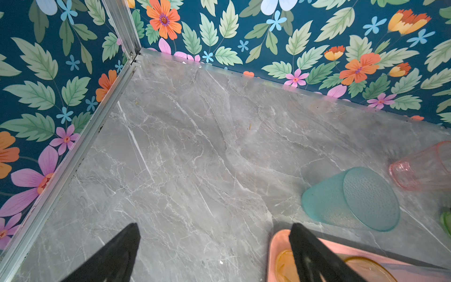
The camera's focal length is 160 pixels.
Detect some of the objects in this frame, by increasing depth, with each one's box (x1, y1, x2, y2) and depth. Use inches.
teal plastic cup: [302, 167, 400, 231]; 8.4 in
pink tray: [267, 229, 411, 282]; 11.1 in

